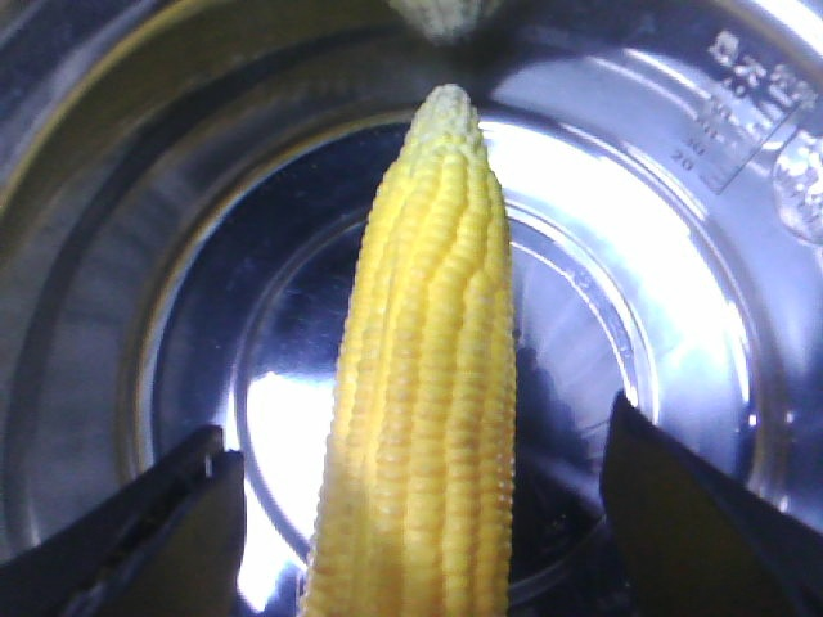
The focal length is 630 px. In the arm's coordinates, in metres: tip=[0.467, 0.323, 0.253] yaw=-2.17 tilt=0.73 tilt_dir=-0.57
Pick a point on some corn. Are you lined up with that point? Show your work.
Corn: at (425, 399)
Where the gripper would land if lowered straight down: (426, 480)
Offset right in the picture ≈ 0.001 m
Offset up in the picture ≈ 0.019 m
Picture right, in the arm's axes = (cos(yaw), sin(yaw)) = (cos(-2.17), sin(-2.17)) = (-0.564, -0.826)
Picture up, in the arm's axes = (-sin(yaw), cos(yaw)) = (0.826, -0.564)
Move = offset right × picture right + offset up × picture up = 0.001 × (-0.564, -0.826) + 0.019 × (0.826, -0.564) = (0.015, -0.012) m
Target = tip + move = (0.467, 0.323) + (0.015, -0.012) = (0.482, 0.311) m
Distance to move = √(0.015² + (-0.012)²) = 0.019 m
Lined up (within 0.02 m)? 0.019 < 0.02, so yes
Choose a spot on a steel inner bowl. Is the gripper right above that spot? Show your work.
Steel inner bowl: at (130, 257)
Where the gripper would land if lowered straight down: (426, 480)
Offset right in the picture ≈ -0.083 m
Offset up in the picture ≈ 0.065 m
Picture right, in the arm's axes = (cos(yaw), sin(yaw)) = (cos(-2.17), sin(-2.17)) = (-0.564, -0.826)
Picture up, in the arm's axes = (-sin(yaw), cos(yaw)) = (0.826, -0.564)
Move = offset right × picture right + offset up × picture up = -0.083 × (-0.564, -0.826) + 0.065 × (0.826, -0.564) = (0.101, 0.032) m
Target = tip + move = (0.467, 0.323) + (0.101, 0.032) = (0.568, 0.355) m
Distance to move = √(0.101² + 0.032²) = 0.106 m
Lined up (within 0.02 m)? 0.106 ≥ 0.02, so no
